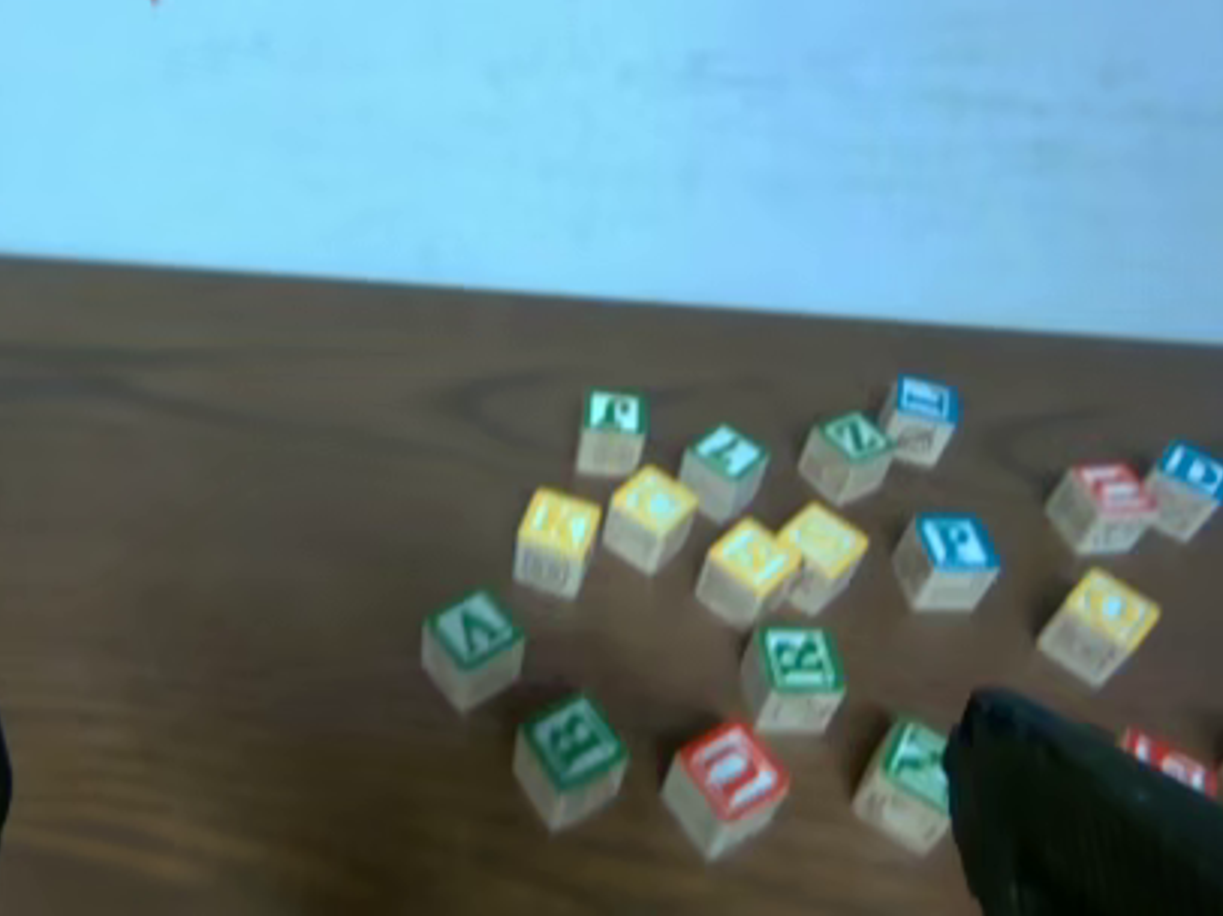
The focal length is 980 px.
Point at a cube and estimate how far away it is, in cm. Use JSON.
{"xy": [1104, 622], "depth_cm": 40.1}
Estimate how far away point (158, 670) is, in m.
0.399
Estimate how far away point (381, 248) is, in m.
0.585
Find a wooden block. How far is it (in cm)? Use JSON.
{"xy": [902, 803], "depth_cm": 34.9}
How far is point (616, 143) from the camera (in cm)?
52.9
